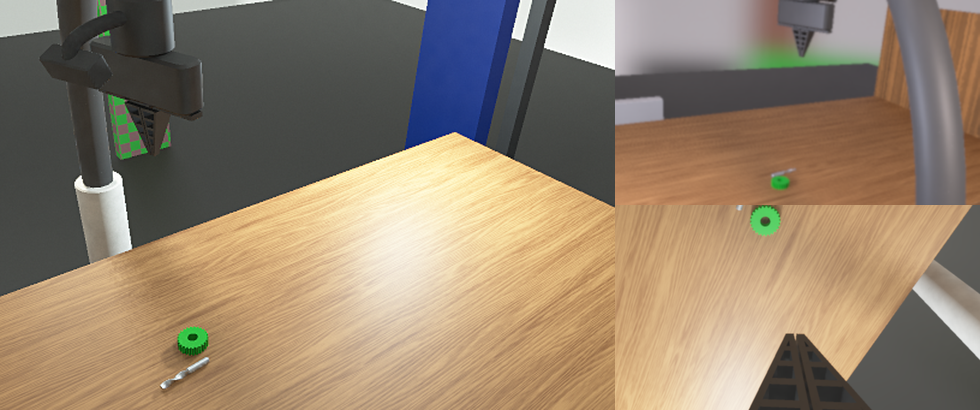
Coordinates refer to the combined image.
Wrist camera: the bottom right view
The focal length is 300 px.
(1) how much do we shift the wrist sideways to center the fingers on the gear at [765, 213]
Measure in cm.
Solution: left 1.3
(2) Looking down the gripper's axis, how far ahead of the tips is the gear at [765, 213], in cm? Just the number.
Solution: 29.9
